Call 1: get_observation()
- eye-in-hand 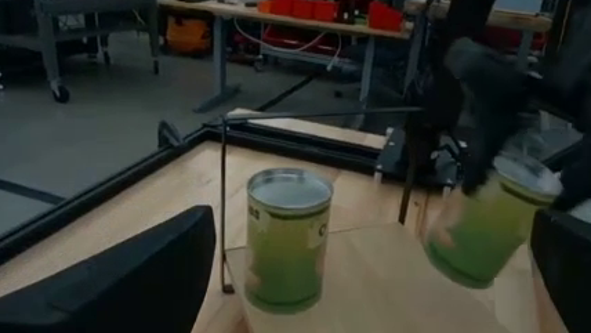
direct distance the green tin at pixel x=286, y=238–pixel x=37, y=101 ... 3781 millimetres
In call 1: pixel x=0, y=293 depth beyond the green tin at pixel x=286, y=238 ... 105 millimetres
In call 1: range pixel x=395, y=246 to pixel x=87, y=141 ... 2865 millimetres
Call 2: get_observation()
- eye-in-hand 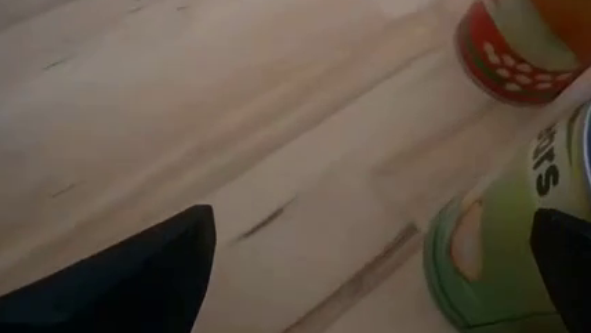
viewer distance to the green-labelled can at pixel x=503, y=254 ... 130 millimetres
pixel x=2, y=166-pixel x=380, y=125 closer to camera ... Pixel x=2, y=166
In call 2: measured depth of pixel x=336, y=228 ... 184 millimetres
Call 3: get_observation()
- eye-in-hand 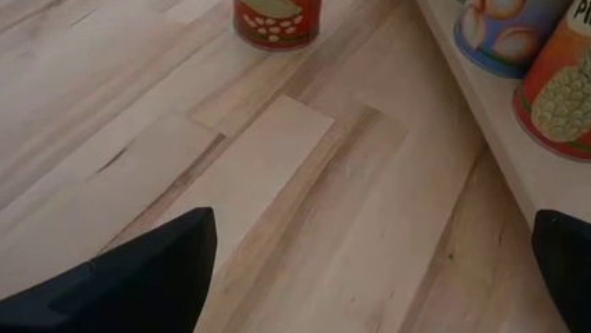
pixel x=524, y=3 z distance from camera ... 231 millimetres
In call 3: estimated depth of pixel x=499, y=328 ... 226 millimetres
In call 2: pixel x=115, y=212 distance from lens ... 176 millimetres
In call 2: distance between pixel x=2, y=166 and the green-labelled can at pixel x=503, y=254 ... 180 millimetres
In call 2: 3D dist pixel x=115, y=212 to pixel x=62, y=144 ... 35 millimetres
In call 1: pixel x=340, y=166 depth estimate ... 741 millimetres
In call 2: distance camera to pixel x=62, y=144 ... 184 millimetres
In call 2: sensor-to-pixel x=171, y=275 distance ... 86 millimetres
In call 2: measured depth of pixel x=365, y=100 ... 209 millimetres
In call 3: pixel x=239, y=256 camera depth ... 241 millimetres
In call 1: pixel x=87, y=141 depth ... 2946 millimetres
